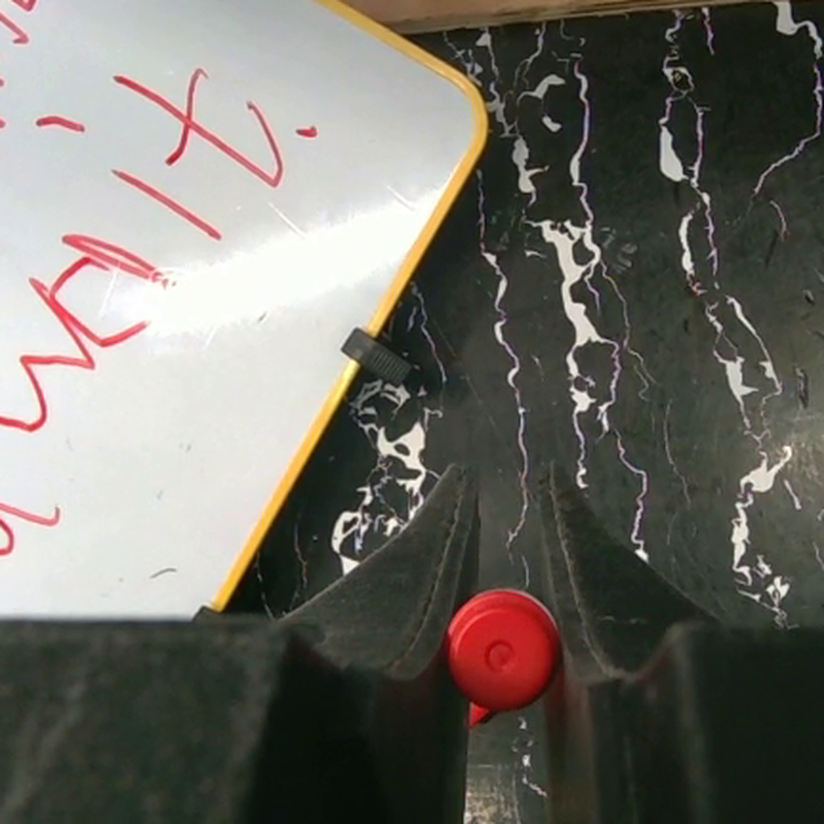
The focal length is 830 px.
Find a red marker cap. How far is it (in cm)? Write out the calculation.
Location: (502, 628)
Opposite edges: (483, 594), (523, 704)
Size in pixels = sqrt((523 - 483)^2 + (704 - 594)^2) = 117 px
Actual size ≈ 1.3 cm
Depth = focal length * actual size / size in pixels = 830 * 1.3 / 117 = 9.2 cm
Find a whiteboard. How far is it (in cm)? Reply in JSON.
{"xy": [121, 164], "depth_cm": 36.7}
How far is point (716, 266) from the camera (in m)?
0.331
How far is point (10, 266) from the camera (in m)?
0.374
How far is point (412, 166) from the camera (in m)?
0.362
